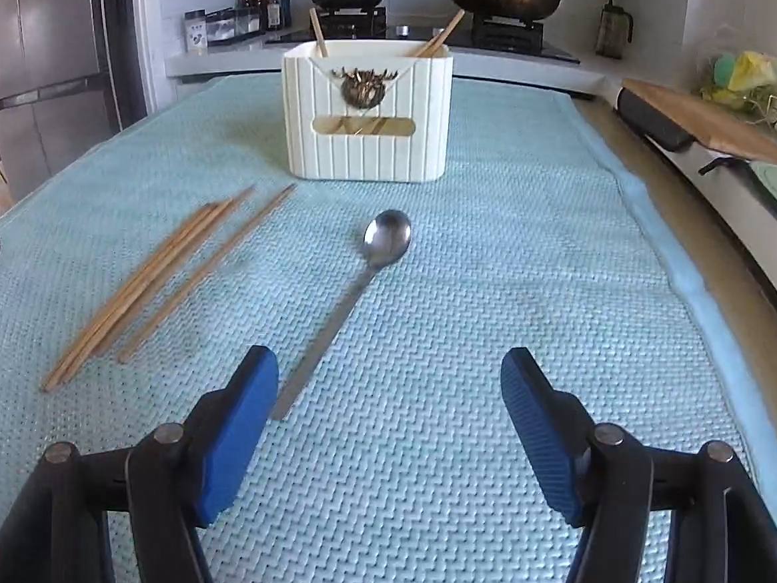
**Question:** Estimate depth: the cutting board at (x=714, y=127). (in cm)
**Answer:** 40.4 centimeters

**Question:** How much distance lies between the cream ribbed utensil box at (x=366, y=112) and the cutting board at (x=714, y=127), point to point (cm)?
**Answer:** 46.1 centimeters

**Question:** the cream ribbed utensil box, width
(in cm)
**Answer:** 15.6 centimeters

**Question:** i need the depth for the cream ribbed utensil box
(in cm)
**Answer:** 36.4 centimeters

